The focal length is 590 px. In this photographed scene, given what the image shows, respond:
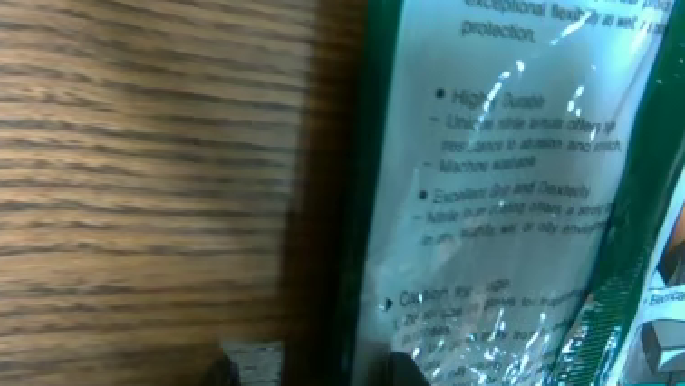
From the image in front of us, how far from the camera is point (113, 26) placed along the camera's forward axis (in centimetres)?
7.3

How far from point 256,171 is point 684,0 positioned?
83 millimetres

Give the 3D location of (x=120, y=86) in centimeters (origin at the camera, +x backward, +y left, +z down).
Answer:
(-7.6, 2.9, -1.4)

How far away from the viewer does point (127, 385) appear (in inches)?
3.56

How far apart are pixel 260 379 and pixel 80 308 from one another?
0.111 feet

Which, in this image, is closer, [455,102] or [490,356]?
[455,102]

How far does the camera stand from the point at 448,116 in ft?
0.301

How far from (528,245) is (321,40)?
0.176ft

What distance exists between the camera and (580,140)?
0.107 meters

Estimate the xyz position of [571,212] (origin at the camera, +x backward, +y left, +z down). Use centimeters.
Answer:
(-11.2, -4.2, 0.4)

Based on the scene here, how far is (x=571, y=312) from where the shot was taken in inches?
4.78

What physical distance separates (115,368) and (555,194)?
8.0 cm

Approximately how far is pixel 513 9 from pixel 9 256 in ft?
0.267

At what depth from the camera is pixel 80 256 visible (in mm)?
81

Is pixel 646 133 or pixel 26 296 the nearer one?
pixel 26 296

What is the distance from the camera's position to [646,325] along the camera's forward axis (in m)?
0.133

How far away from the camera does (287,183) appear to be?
0.092 meters

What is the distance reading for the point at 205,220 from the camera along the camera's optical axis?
88 millimetres

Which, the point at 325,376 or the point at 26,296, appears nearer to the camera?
the point at 26,296

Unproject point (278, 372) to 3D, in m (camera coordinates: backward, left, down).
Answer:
(-0.103, 0.011, 0.031)

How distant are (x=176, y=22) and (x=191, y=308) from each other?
0.142 ft
